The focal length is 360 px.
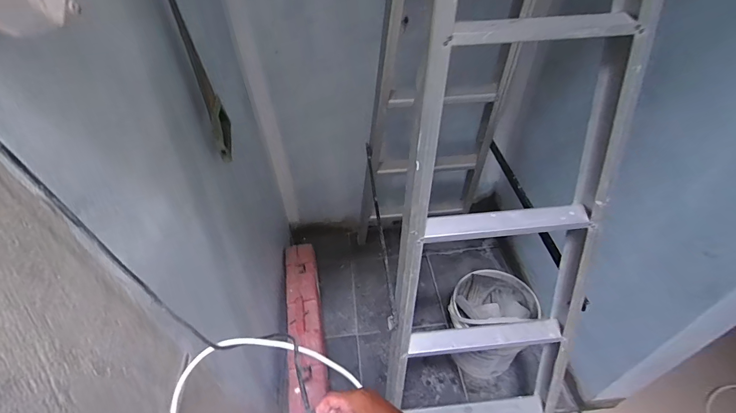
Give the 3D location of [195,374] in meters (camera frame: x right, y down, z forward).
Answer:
(-0.337, 0.327, 0.699)

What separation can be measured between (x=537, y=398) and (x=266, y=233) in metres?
1.050

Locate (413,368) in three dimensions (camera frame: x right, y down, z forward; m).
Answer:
(0.177, 0.625, 1.381)

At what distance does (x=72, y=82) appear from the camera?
445 mm

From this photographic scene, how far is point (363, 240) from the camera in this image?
178.4cm

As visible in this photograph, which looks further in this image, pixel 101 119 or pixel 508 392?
pixel 508 392

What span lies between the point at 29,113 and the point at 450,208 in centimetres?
146.8

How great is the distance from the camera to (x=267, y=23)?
49.34 inches

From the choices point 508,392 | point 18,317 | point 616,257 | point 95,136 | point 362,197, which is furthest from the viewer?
point 362,197

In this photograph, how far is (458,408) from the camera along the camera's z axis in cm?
106.7

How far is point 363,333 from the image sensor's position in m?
1.549

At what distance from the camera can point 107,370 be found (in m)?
0.465

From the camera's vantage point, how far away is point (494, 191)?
68.78 inches

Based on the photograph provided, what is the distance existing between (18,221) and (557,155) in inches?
54.30

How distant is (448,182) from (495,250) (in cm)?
49.1

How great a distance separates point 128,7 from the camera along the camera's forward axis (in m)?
0.573

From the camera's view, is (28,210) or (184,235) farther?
(184,235)

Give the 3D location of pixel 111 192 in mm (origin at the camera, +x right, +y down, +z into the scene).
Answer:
(-359, -19, 504)

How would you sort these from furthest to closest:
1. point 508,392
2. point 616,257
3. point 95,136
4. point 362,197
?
point 362,197 > point 508,392 > point 616,257 > point 95,136

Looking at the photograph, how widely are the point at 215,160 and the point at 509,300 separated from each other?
1.039m

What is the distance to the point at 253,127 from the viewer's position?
1.336 metres

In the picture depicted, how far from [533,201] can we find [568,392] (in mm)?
768
